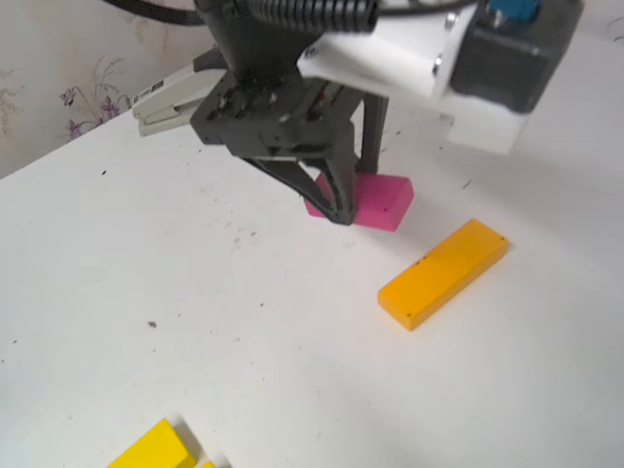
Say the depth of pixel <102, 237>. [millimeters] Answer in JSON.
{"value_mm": 398}
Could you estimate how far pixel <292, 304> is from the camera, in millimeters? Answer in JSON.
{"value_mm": 324}
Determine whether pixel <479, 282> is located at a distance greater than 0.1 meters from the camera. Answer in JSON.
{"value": true}
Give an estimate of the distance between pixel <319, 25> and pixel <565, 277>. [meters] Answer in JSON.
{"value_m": 0.233}
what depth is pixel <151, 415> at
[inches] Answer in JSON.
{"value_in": 10.9}
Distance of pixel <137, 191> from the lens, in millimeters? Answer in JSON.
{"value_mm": 436}
